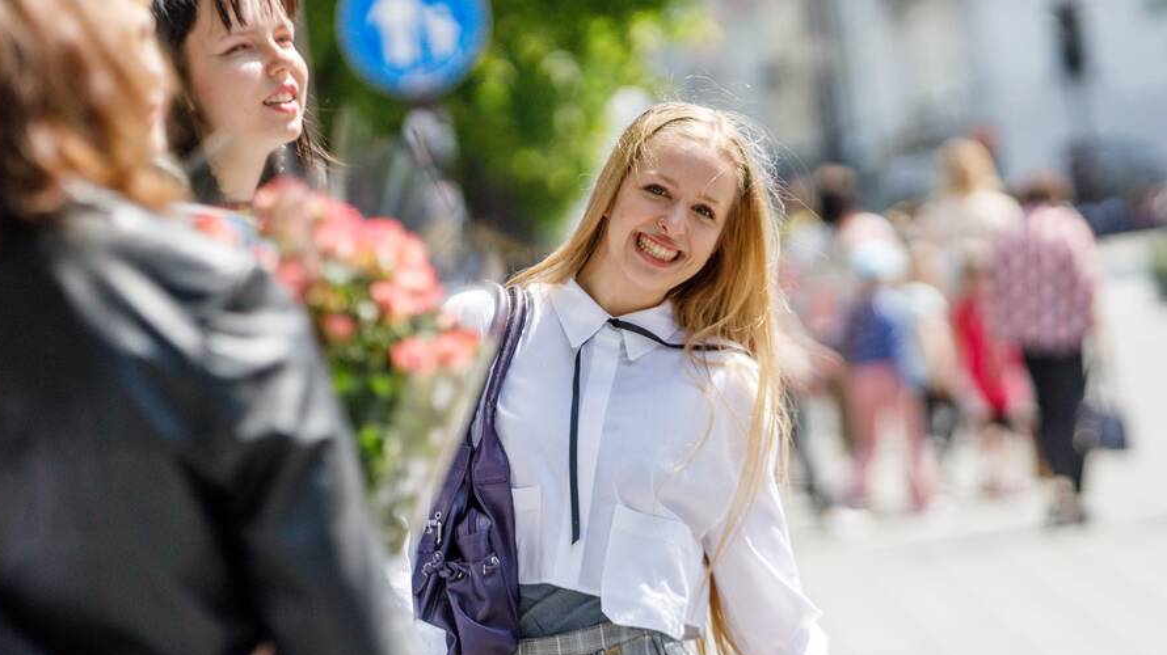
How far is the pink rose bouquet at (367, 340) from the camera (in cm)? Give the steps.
Opposite edges: (263, 188), (406, 533)
True size ≈ 38.5 cm
Size in pixels = √((406 - 263)² + (533 - 188)²) = 373 px
Focal length ≈ 3380 px
Depth = focal length · true size / size in pixels = 3380 · 38.5 / 373 = 348.9 cm
